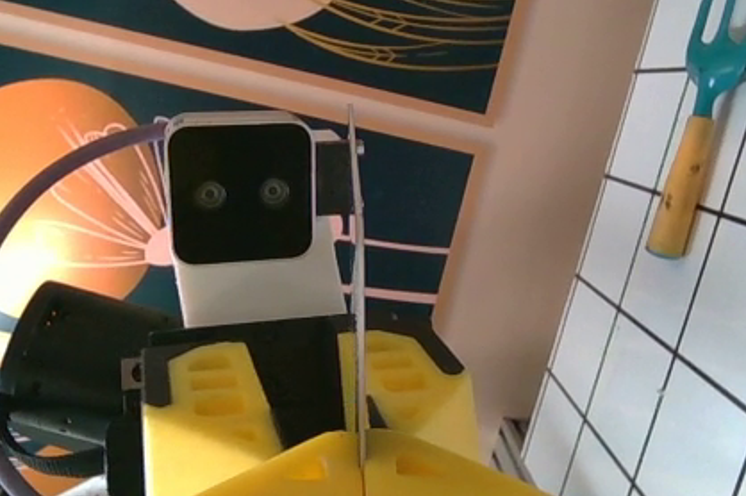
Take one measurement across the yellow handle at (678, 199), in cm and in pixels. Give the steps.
Actual size ≈ 9.7 cm
Edge pixels: (664, 255), (700, 119)
Size in the image = √((700 - 664)² + (255 - 119)²) = 141 px
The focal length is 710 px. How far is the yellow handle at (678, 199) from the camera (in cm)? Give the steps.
Depth = focal length · actual size / size in the image = 710 · 9.7 / 141 = 48.8 cm
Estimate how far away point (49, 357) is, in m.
0.257
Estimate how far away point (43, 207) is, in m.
0.727
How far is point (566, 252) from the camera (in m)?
0.751
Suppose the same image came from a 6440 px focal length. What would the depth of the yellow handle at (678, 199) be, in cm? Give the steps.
Depth = focal length · actual size / size in the image = 6440 · 9.7 / 141 = 443.0 cm
